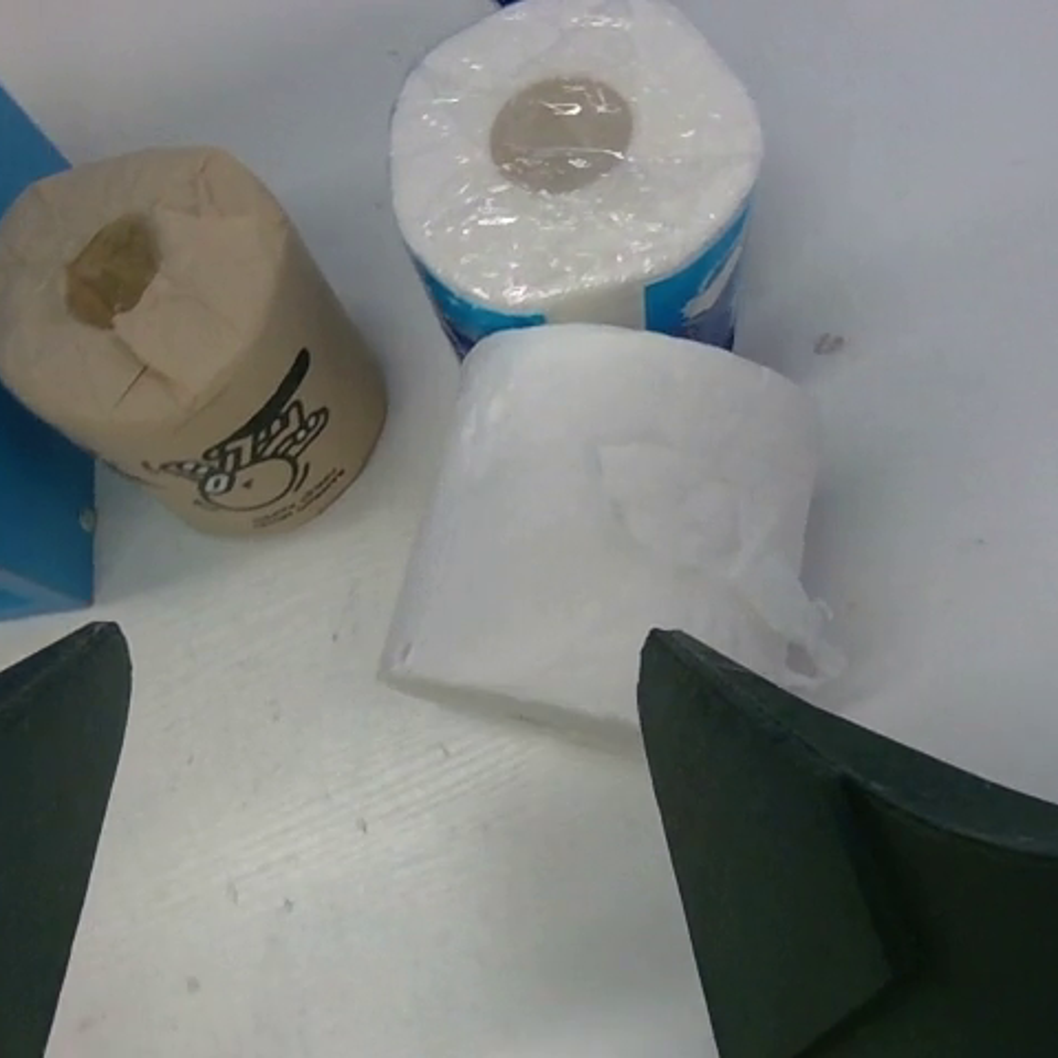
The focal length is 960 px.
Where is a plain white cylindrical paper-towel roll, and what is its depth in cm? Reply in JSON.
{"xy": [618, 512], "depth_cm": 23.4}
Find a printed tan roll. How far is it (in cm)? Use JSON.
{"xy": [164, 329], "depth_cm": 27.4}
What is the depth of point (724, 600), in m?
0.233
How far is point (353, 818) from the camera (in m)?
0.336
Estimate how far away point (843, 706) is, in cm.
30.8
